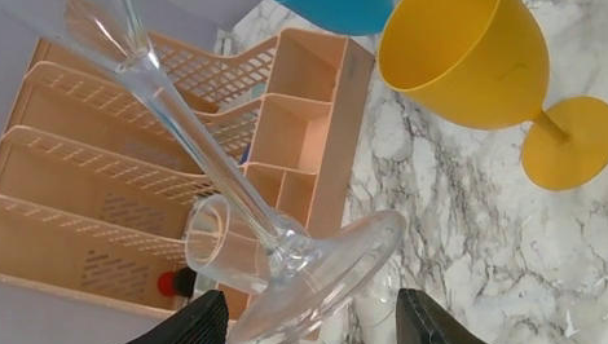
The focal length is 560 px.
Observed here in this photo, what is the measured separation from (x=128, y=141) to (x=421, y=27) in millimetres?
529

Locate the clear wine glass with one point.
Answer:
[186,127]

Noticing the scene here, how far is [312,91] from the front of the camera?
0.66m

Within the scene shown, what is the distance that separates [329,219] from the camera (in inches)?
22.41

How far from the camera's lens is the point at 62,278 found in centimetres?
69.2

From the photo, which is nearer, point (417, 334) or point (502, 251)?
point (417, 334)

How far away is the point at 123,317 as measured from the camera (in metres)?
0.74

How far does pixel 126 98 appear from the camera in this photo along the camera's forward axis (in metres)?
0.72

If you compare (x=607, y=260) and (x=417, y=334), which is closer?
(x=417, y=334)

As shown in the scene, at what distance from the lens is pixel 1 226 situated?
66.3cm

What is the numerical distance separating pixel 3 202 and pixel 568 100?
0.58 meters

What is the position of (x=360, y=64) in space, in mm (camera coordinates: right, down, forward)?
(63, -117, 629)

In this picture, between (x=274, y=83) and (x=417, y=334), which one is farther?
(x=274, y=83)

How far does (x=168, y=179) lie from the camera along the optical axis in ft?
2.33

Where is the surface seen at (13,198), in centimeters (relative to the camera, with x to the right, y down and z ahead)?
(-30.8, 3.0, 61.3)

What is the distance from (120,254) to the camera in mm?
745

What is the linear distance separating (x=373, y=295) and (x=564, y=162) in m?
0.20

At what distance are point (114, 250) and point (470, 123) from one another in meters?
0.55
